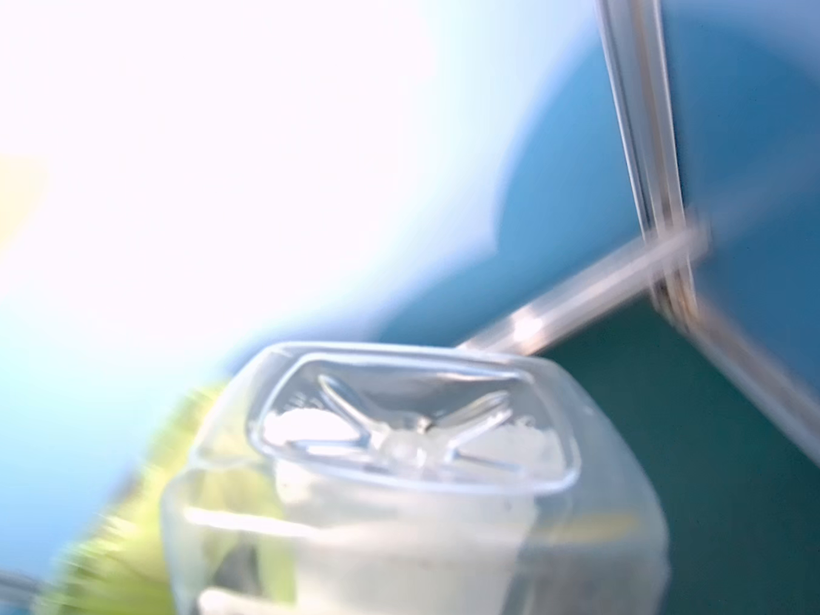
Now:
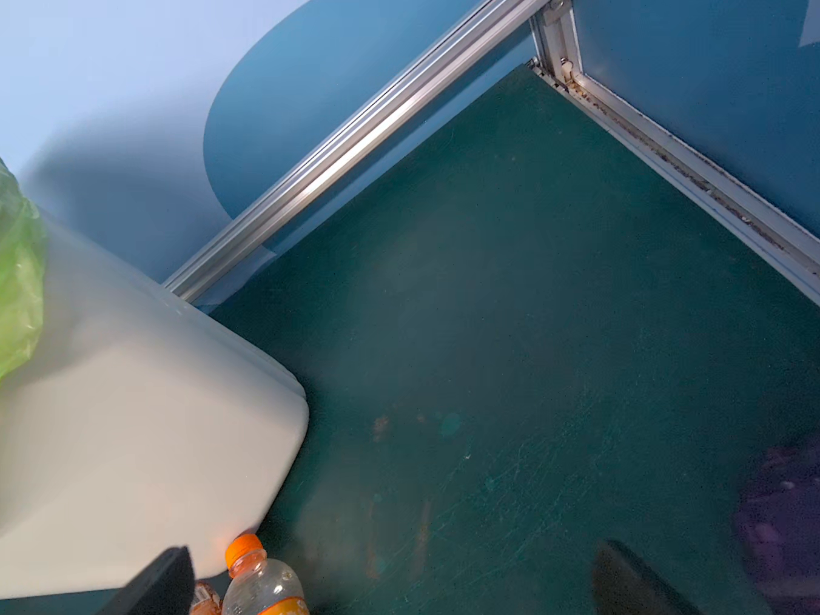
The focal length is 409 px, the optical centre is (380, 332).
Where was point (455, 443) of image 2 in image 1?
out of view
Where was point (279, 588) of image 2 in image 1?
out of view
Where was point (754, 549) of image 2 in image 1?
out of view
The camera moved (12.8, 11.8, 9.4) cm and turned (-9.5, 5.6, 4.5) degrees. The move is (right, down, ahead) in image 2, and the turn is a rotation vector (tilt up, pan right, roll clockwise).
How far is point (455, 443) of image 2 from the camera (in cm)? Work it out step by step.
Same point in image 1: out of view, so can't triangulate
Depth ≈ 32.5 cm
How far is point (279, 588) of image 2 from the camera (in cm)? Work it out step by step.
Same point in image 1: out of view, so can't triangulate
Depth ≈ 30.9 cm
